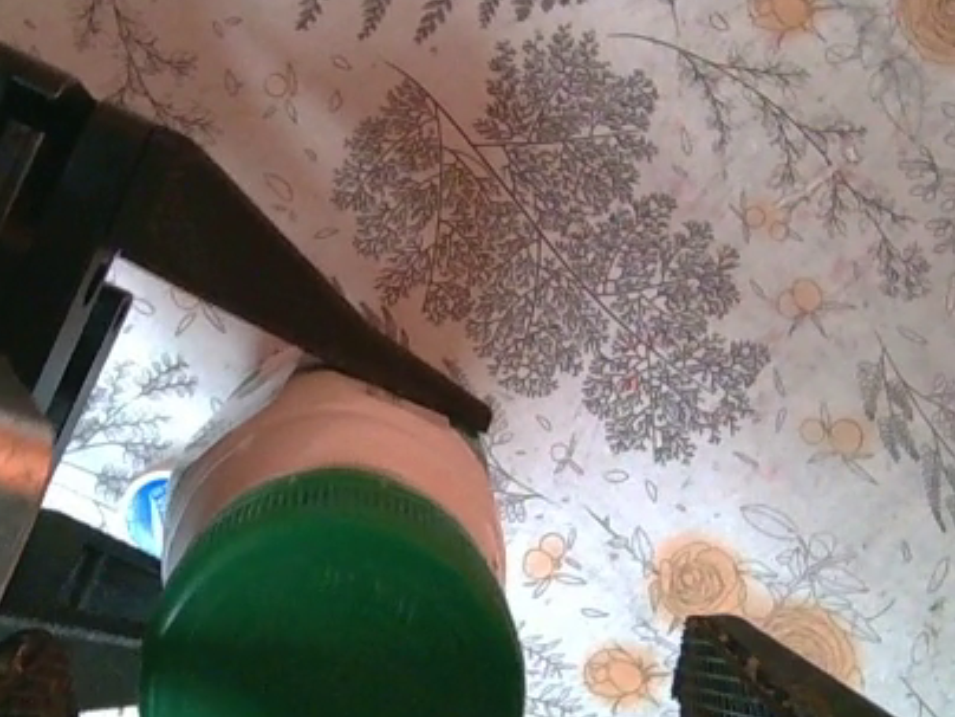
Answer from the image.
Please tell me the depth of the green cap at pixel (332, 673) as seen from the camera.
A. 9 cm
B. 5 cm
A. 9 cm
